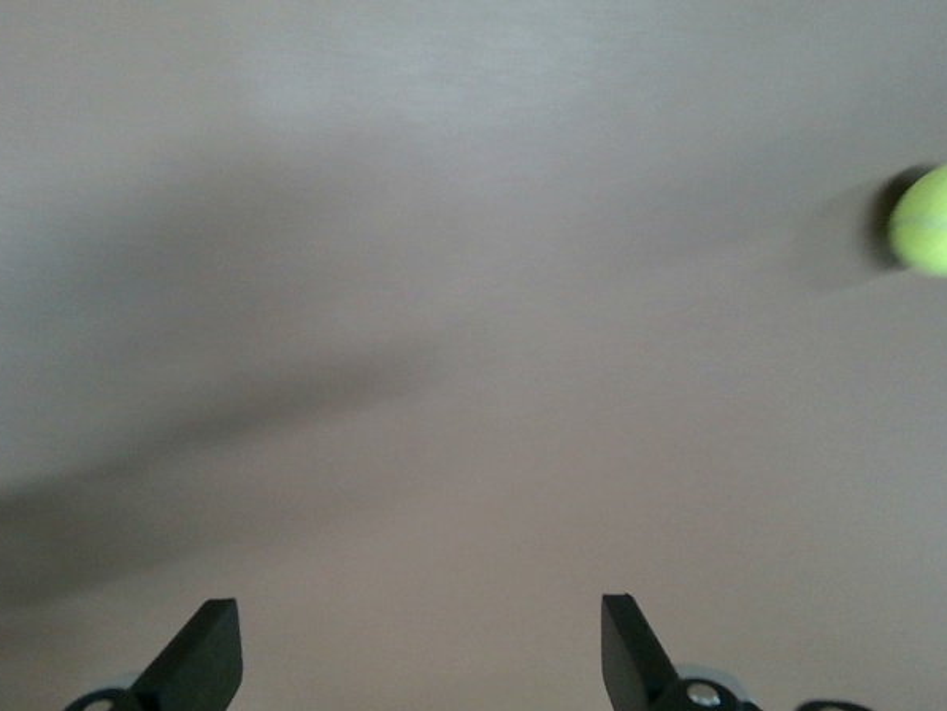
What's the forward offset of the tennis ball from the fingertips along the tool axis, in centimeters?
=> 21.9 cm
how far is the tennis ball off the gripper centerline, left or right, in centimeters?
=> Right: 29.6 cm
